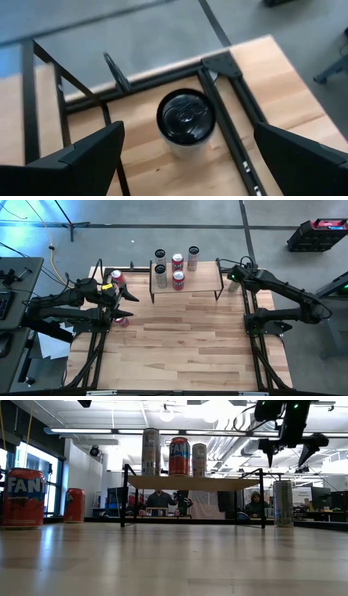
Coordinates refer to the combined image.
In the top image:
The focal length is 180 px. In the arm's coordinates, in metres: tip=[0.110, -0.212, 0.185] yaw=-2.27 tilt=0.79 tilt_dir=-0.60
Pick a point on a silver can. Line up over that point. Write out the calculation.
Silver can: at (186, 117)
Where the gripper would land: (194, 142)
Gap right in the picture ~ -0.007 m
Gap up in the picture ~ 0.023 m
Picture right, in the arm's axes = (cos(yaw), sin(yaw)) = (cos(-2.27), sin(-2.27)) = (-0.644, -0.765)
Picture up, in the arm's axes = (-sin(yaw), cos(yaw)) = (0.765, -0.644)
Move = gap right * picture right + gap up * picture up = -0.007 * (-0.644, -0.765) + 0.023 * (0.765, -0.644) = (0.022, -0.009) m
New position = tip + move = (0.110, -0.212) + (0.022, -0.009) = (0.132, -0.221) m
Length of the move = sqrt(0.022**2 + (-0.009)**2) = 0.024 m
Already lined up (within 0.02 m)? 0.024 >= 0.02, so no
